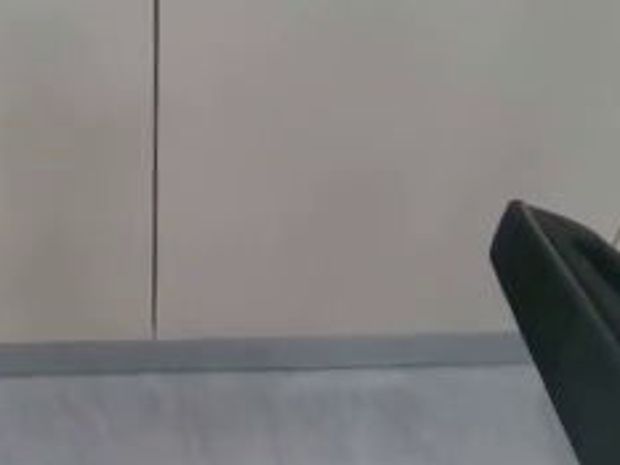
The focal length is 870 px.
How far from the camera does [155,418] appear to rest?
2.956 ft

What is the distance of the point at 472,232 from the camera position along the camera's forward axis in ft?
2.69

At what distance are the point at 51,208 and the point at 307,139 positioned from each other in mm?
217

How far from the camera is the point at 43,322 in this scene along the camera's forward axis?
2.618 feet

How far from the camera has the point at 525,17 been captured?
0.68m

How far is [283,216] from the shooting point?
0.76 meters

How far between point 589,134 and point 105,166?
39.0 centimetres

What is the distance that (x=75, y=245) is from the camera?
0.74m

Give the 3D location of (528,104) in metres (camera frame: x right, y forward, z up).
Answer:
(0.163, 0.735, 0.098)

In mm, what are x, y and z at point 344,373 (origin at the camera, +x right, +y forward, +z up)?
(33, 980, -156)

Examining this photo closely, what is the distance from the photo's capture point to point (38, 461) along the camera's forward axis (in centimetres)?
84.2

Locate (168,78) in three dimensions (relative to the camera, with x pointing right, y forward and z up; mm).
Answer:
(-107, 648, 115)

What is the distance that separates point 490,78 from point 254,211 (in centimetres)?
21.1

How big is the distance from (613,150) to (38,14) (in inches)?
18.79

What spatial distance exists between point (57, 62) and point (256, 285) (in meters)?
0.30

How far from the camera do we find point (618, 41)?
0.71 meters

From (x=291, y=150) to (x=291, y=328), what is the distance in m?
0.22

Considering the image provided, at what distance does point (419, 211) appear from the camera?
79.1 centimetres
